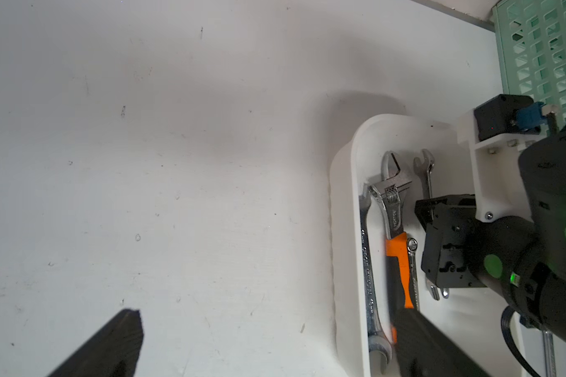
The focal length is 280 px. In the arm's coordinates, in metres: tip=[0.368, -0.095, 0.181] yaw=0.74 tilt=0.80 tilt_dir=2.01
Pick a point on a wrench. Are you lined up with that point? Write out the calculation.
Wrench: at (380, 345)
Going straight down, the gripper lands at: (213, 276)
Offset right in the image ≈ 0.166 m
Offset up in the image ≈ -0.065 m
Image right, in the arm's axes = (cos(yaw), sin(yaw)) = (cos(0.74), sin(0.74)) = (0.738, 0.674)
Image up, in the arm's axes = (-sin(yaw), cos(yaw)) = (-0.674, 0.738)
Move = offset right × image right + offset up × image up = 0.166 × (0.738, 0.674) + (-0.065) × (-0.674, 0.738) = (0.166, 0.064) m
Goal = tip + move = (0.368, -0.095) + (0.166, 0.064) = (0.534, -0.031) m
Length of the move = √(0.166² + 0.064²) = 0.178 m
Lined up (within 0.02 m)? 0.178 ≥ 0.02, so no
